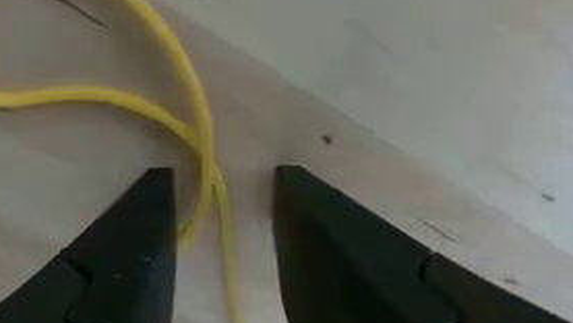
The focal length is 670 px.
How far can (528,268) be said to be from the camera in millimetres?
125

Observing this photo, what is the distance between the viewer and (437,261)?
77 millimetres

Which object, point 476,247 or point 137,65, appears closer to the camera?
point 137,65

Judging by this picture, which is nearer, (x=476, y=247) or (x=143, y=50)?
(x=143, y=50)

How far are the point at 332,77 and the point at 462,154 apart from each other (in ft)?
0.08

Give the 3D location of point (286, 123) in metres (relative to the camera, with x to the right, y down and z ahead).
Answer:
(0.000, -0.006, 0.108)

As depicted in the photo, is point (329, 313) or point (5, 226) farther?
point (5, 226)

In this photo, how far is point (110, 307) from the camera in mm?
64

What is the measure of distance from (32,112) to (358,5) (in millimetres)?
53

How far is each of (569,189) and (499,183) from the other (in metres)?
0.01

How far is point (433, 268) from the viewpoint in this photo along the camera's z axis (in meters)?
0.07

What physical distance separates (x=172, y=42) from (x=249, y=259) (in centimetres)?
4.0

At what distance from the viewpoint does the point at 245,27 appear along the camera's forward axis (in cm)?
10.1

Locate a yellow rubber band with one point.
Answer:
[98, 96]

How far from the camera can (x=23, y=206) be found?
0.349ft

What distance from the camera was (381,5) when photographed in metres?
0.10

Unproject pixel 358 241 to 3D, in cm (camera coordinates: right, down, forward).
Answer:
(0.8, 0.9, 8.1)

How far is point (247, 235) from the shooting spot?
114mm
